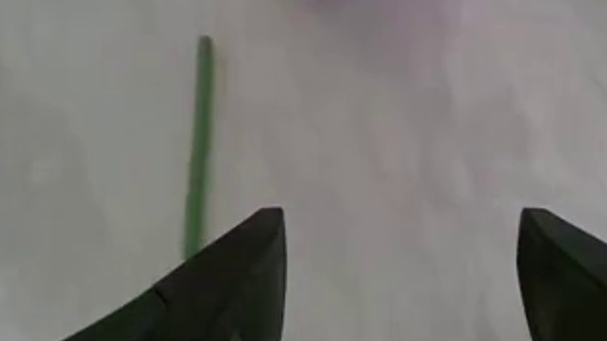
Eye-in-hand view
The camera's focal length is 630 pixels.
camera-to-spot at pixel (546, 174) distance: 16 cm.
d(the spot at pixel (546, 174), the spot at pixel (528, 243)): 7 cm.
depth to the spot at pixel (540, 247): 9 cm.
